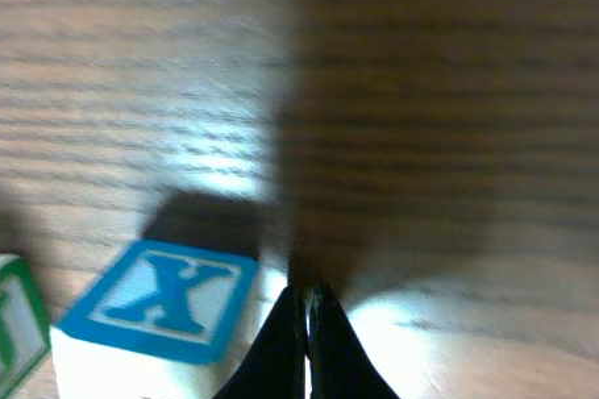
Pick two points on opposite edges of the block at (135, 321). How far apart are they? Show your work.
Physical span ~ 3.2 cm
Opposite edges: (61, 321), (236, 321)
Apparent span = 236 - 61 = 175 px
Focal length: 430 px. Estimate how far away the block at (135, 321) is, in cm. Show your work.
Distance from the camera = focal length * physical span / apparent span = 430 * 3.2 / 175 = 7.9 cm
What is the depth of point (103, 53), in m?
0.08
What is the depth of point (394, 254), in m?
0.09
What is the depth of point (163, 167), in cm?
9.1
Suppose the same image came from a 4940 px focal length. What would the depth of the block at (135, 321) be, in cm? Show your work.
Distance from the camera = focal length * physical span / apparent span = 4940 * 3.2 / 175 = 90.3 cm
